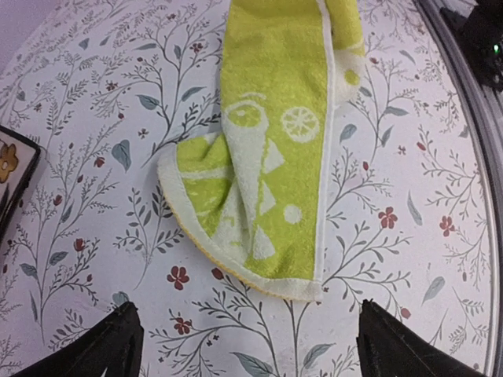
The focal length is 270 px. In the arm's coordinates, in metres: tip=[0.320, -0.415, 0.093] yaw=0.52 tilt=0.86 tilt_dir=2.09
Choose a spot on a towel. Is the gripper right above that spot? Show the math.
Towel: at (245, 186)
Going straight down, the gripper lands at: (251, 309)
Error right in the picture ≈ -0.003 m
Error up in the picture ≈ 0.081 m
Picture right, in the arm's axes = (cos(yaw), sin(yaw)) = (cos(0.52), sin(0.52)) = (0.868, 0.497)
Picture up, in the arm's axes = (-sin(yaw), cos(yaw)) = (-0.497, 0.868)
Move = error right × picture right + error up × picture up = -0.003 × (0.868, 0.497) + 0.081 × (-0.497, 0.868) = (-0.043, 0.069) m
New position = tip + move = (0.320, -0.415) + (-0.043, 0.069) = (0.277, -0.346) m
Length of the move = √((-0.043)² + 0.069²) = 0.081 m
Lined up (within 0.02 m)? 0.081 ≥ 0.02, so no
